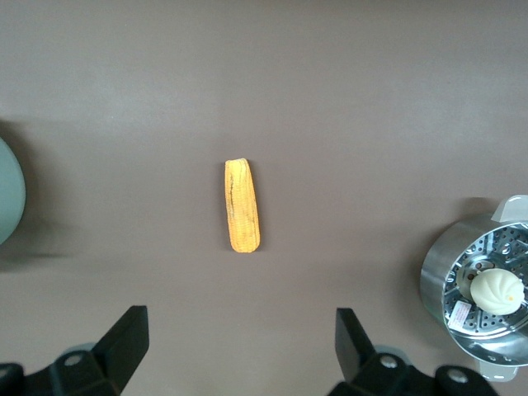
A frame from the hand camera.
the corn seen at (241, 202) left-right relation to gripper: left
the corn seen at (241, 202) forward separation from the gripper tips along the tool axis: 35.0 cm
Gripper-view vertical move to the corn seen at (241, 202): up
